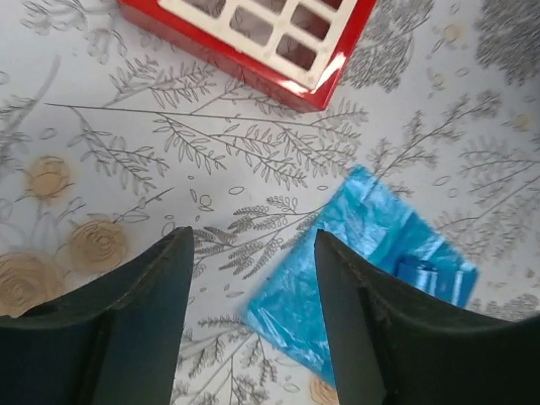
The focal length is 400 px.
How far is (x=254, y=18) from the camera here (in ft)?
0.526

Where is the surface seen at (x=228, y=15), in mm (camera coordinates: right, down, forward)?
(-16, -74, 154)

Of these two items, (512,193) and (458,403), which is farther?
(512,193)

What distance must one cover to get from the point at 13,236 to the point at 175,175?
8.0 centimetres

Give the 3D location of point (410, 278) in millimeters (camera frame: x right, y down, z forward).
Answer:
(81, 44, 234)

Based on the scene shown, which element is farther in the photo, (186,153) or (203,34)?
(186,153)

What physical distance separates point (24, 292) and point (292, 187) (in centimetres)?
14.1

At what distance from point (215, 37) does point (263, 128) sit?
0.185 feet

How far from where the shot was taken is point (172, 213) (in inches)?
7.77

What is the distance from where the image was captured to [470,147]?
0.238m

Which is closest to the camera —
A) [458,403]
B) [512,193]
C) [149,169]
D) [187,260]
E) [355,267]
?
[458,403]

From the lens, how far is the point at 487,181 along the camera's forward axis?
245mm

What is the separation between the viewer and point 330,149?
0.214 meters

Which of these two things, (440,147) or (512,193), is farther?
(512,193)

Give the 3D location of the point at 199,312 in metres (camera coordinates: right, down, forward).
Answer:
(-0.038, 0.058, 0.211)

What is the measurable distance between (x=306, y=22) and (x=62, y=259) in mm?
157

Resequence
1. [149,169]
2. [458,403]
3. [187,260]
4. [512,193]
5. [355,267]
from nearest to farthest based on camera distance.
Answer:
[458,403]
[355,267]
[187,260]
[149,169]
[512,193]

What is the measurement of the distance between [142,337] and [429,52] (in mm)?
210

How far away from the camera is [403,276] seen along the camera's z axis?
0.235m

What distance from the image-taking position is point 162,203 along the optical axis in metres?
0.195

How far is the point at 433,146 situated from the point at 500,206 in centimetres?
6.4

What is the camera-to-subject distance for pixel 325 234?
138 millimetres

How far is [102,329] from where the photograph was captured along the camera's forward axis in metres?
0.064
